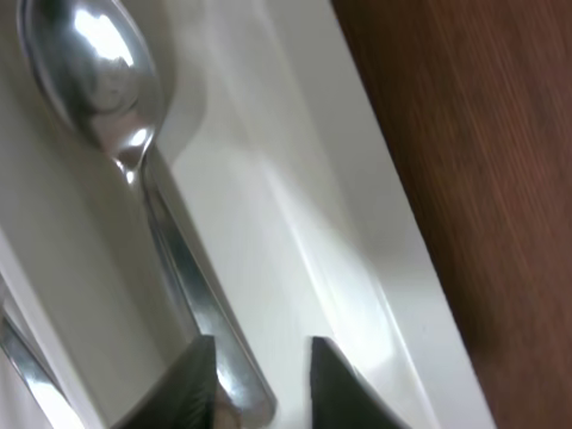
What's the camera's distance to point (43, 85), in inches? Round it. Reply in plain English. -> Measured from the camera, point (43, 85) is 5 in away.
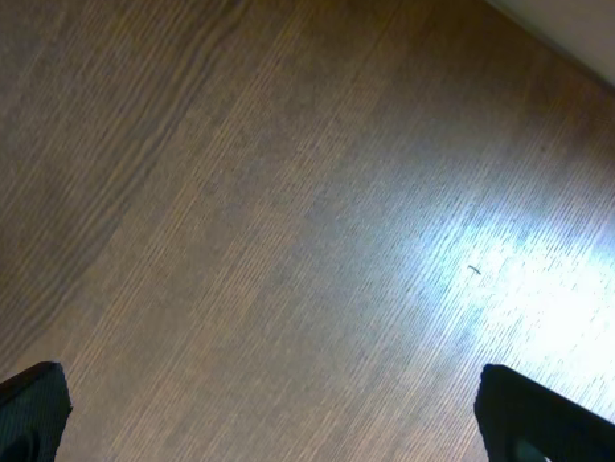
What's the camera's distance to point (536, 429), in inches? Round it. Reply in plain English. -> Measured from the camera, point (536, 429) is 3 in away.
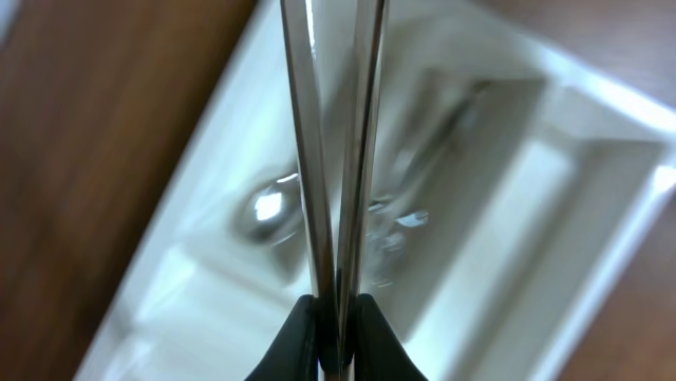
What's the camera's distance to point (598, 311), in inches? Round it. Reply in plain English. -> Measured from the camera, point (598, 311) is 13 in away.
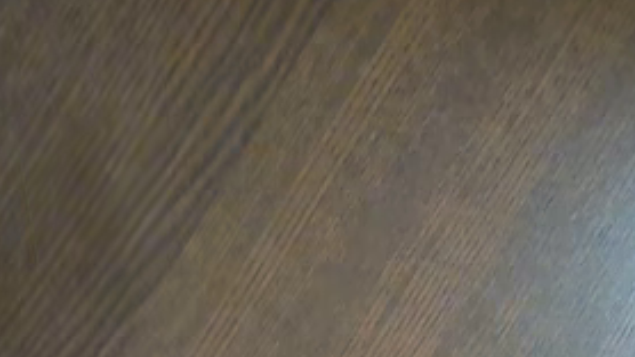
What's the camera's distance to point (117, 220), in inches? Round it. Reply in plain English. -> Measured from the camera, point (117, 220) is 11 in away.
